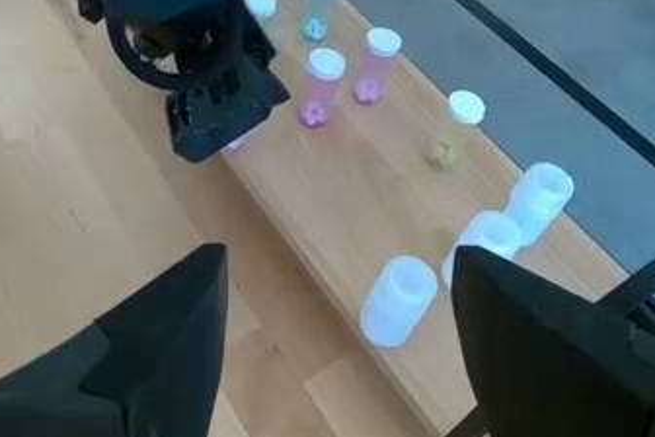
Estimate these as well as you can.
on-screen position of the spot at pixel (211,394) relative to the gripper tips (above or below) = below
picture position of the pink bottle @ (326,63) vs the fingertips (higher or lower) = higher
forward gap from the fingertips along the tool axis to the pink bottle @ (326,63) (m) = 0.360
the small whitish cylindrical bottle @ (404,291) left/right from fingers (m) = 0.059 right
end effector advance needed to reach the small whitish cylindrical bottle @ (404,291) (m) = 0.208
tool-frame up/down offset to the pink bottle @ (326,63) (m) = 0.035 down
